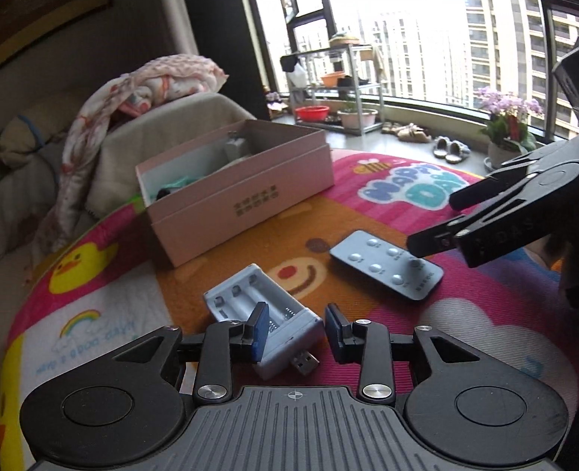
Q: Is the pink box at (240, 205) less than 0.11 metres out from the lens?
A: no
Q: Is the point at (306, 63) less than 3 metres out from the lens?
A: yes
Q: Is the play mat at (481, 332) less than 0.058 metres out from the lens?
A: no
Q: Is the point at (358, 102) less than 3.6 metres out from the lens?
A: yes
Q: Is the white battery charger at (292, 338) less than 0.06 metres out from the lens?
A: no
